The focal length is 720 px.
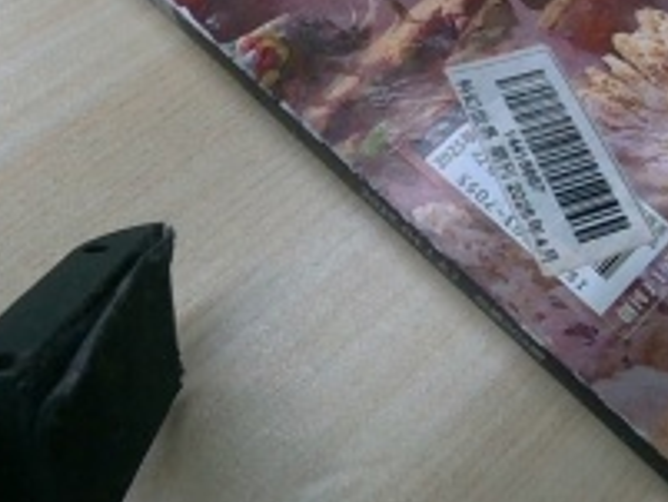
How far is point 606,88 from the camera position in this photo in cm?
11.8

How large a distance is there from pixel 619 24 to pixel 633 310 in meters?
0.054

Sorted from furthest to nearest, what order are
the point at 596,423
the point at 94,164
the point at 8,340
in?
the point at 94,164 → the point at 596,423 → the point at 8,340

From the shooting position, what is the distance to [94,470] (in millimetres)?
74

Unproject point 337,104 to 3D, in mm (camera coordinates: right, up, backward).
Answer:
(1, 24, -118)

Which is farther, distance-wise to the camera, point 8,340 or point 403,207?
point 403,207

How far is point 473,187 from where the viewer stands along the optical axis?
0.111 metres

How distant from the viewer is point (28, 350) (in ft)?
0.217

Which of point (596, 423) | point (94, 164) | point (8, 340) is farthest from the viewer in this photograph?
point (94, 164)

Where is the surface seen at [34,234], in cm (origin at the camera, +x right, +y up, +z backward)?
(-4.7, 0.3, -11.8)

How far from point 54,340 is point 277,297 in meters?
0.046

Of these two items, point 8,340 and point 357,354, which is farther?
point 357,354

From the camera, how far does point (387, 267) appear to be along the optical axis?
0.113 metres

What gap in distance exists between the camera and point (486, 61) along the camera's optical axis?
12.1 centimetres

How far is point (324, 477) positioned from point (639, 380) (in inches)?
1.81

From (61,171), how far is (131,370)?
0.178 ft

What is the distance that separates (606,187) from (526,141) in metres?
0.015

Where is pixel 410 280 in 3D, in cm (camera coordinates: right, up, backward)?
(1.2, -0.5, -11.2)

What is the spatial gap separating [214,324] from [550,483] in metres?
0.053

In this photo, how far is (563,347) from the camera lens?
0.102 metres

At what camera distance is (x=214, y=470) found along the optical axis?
0.336 ft

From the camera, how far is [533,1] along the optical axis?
0.126 meters
